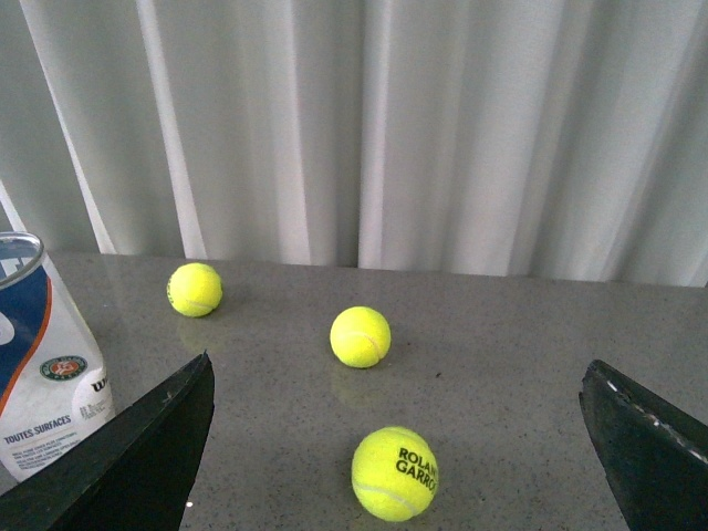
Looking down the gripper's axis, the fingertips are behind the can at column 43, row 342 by 5 in.
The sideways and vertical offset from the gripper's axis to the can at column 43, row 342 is 8 in to the left and 4 in down.
